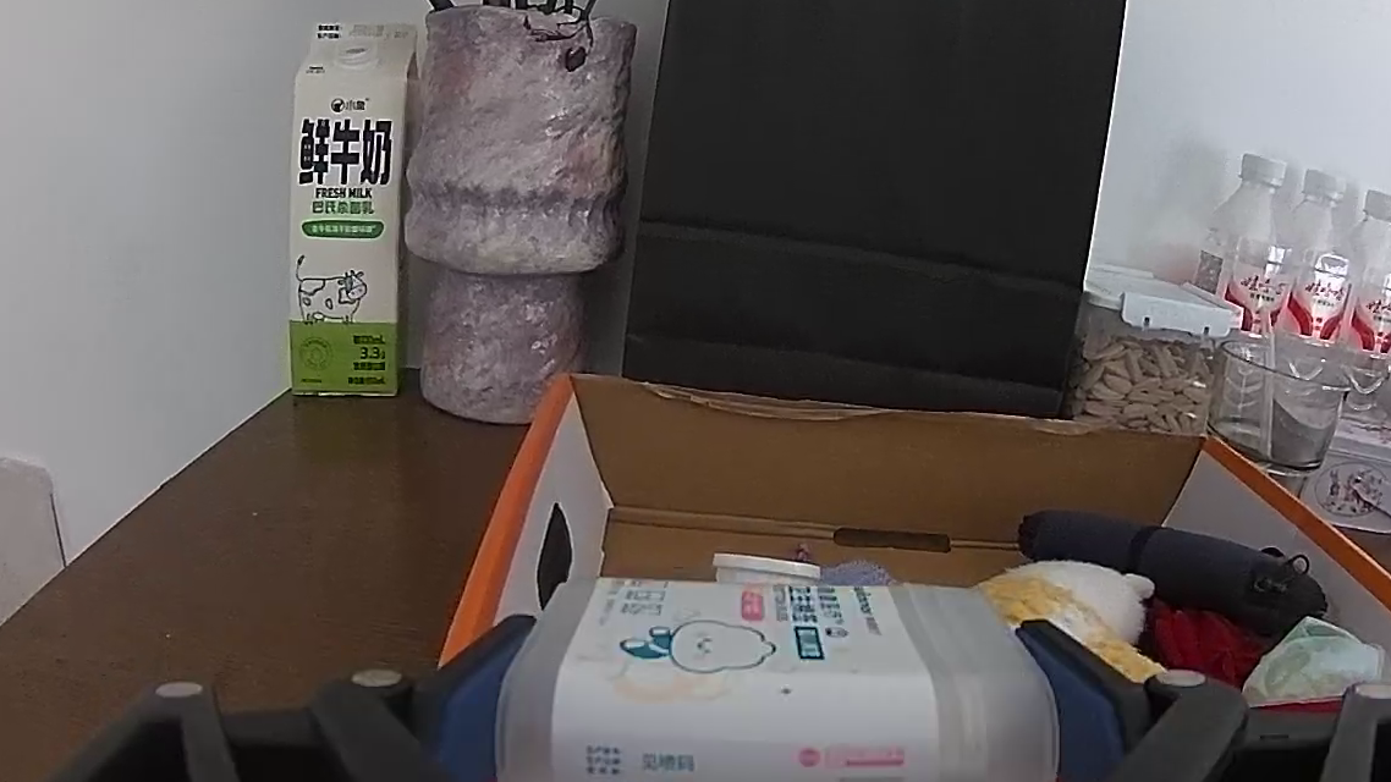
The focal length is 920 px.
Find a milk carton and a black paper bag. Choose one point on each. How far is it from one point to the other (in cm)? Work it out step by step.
Milk carton: pixel (352, 88), depth: about 48.2 cm
Black paper bag: pixel (883, 94), depth: about 48.5 cm
Difference across the image: about 31.5 cm
Depth difference = 48.5 - 48.2 = 0.3 cm
Distance = sqrt(difference across the image^2 + depth difference^2) = sqrt(31.5^2 + 0.3^2) = 31.5 cm
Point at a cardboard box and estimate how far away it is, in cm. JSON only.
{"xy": [631, 479], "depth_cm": 42.7}
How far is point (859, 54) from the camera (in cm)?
47.9
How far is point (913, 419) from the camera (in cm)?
42.9
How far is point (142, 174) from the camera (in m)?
0.580
